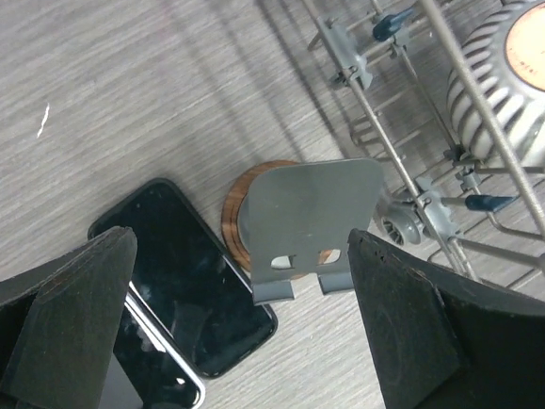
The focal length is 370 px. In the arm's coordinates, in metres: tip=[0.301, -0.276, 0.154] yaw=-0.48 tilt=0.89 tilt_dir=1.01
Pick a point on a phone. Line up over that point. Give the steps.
Phone: pixel (186, 281)
Going straight down, the gripper lands at: (224, 216)
Offset right in the picture ≈ -0.028 m
Offset up in the picture ≈ -0.048 m
Picture right, in the arm's axes = (cos(yaw), sin(yaw)) = (cos(-0.48), sin(-0.48)) = (0.887, -0.462)
Picture up, in the arm's axes = (-sin(yaw), cos(yaw)) = (0.462, 0.887)
Move = offset right × picture right + offset up × picture up = -0.028 × (0.887, -0.462) + (-0.048) × (0.462, 0.887) = (-0.047, -0.030) m
Target = tip + move = (0.301, -0.276) + (-0.047, -0.030) = (0.254, -0.306) m
Distance to move = √((-0.047)² + (-0.030)²) = 0.056 m
Lined up to begin with (within 0.02 m)? 0.056 ≥ 0.02, so no
